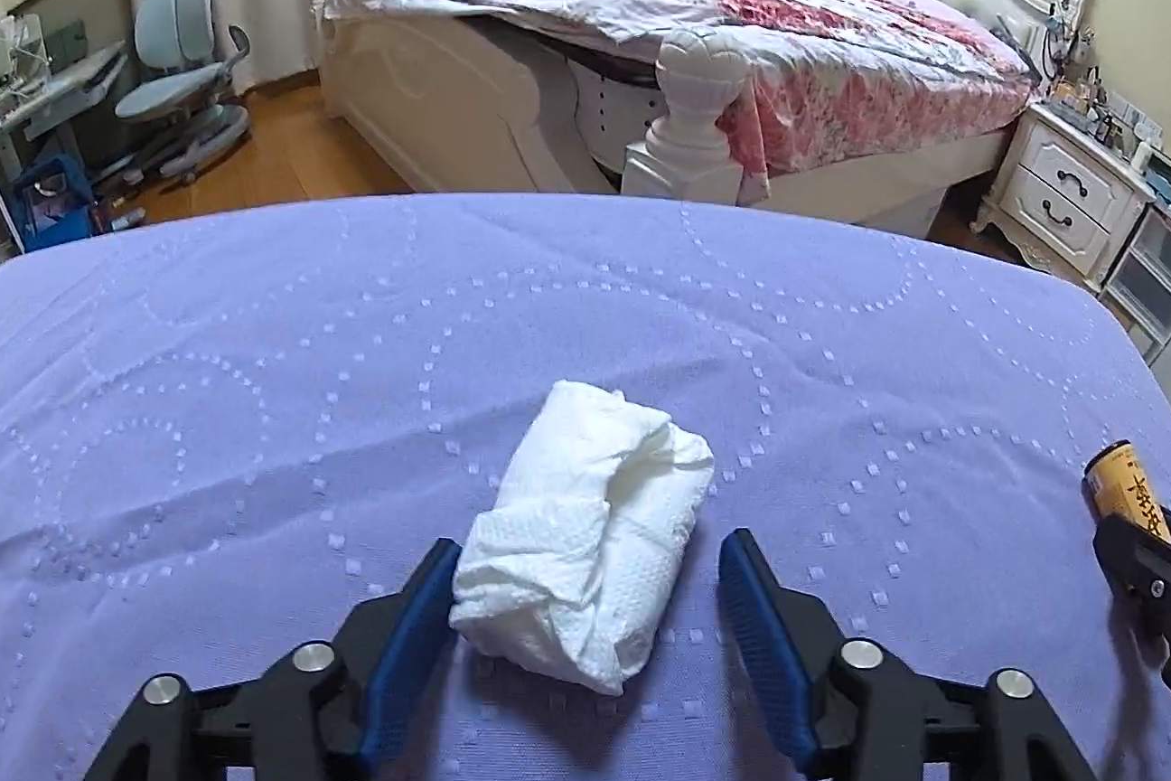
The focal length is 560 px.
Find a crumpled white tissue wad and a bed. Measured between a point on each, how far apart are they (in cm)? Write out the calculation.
Crumpled white tissue wad: at (588, 541), depth ≈ 9.4 cm
Bed: at (708, 44), depth ≈ 44.8 cm
Difference in the image plane ≈ 39.8 cm
Depth difference = 44.8 − 9.4 = 35.4 cm
Total distance = √(difference in the image plane² + depth difference²) = √(39.8² + 35.4²) = 53.3 cm
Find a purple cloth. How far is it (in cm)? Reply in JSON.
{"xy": [222, 437], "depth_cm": 14.0}
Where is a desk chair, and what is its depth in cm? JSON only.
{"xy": [177, 66], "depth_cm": 140.5}
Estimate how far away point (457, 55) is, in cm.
84.4
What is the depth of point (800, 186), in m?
0.778
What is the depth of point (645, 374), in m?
0.163
